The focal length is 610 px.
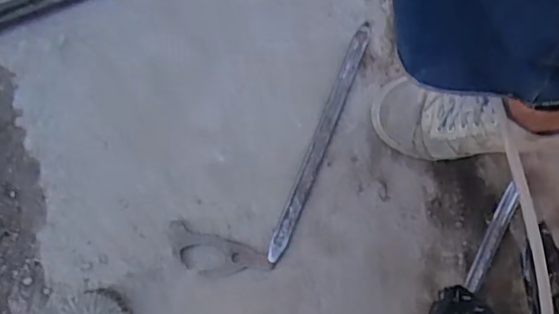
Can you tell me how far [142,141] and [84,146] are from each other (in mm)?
68

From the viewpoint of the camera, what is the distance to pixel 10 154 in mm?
726

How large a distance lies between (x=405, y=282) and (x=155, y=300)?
0.925ft

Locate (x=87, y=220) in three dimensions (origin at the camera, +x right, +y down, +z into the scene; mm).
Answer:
(-217, 72, 714)

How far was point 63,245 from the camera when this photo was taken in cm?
71.0

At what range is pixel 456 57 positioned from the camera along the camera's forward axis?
506 millimetres

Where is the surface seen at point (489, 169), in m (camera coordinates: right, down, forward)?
(0.250, 0.015, 0.713)

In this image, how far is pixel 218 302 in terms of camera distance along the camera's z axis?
2.244 ft

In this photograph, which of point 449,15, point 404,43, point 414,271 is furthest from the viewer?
point 414,271

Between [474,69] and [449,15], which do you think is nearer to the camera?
[449,15]

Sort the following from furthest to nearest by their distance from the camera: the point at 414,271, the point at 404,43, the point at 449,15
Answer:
the point at 414,271, the point at 404,43, the point at 449,15

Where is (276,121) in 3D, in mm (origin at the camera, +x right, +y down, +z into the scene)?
(-3, -42, 730)

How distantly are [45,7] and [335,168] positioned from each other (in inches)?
15.60

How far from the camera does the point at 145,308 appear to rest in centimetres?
68.7

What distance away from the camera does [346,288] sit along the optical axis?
693 mm

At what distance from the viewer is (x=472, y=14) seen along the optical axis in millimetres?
447

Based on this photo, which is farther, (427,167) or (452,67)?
(427,167)

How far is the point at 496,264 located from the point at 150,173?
41.8cm

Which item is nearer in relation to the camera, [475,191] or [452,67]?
[452,67]

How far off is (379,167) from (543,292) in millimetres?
231

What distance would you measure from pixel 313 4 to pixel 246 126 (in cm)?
18.2

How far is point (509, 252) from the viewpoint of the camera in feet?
2.31

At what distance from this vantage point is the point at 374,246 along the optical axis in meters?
0.71
